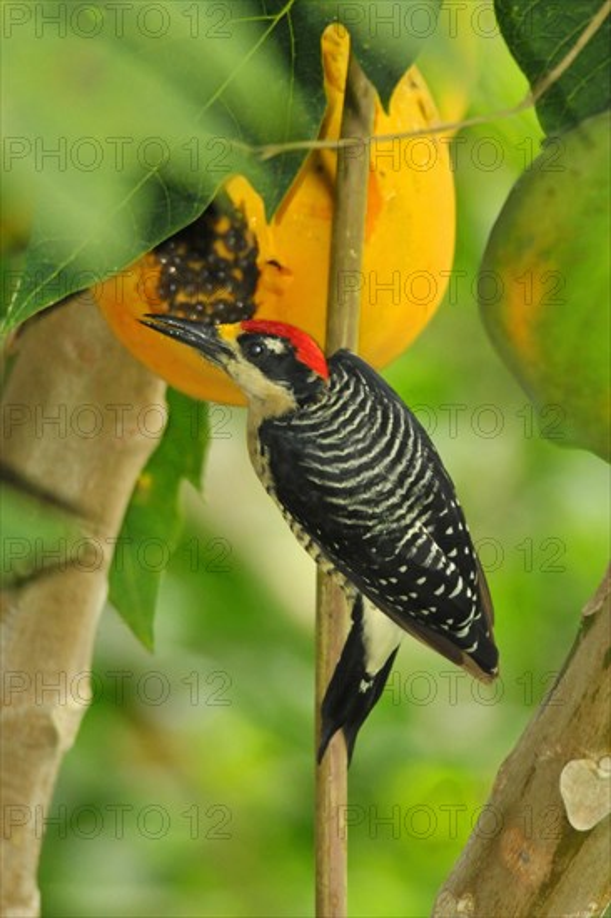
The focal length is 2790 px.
Compute the norm of the vector from pixel [581, 37] to the woodpecker near [358, 504]. Answer in m. Roughly 0.219 metres.
Guess how far the woodpecker is from the lens. Answer in m. 0.846 metres.
I'm wondering how far pixel [282, 388] is from pixel [45, 633]. Answer in m. 0.340 metres
Tell me if pixel [282, 388] is nearer to the camera than 1.3 metres. Yes.
Pixel [581, 37] is how far from the camera in m? The depth is 0.972 metres.
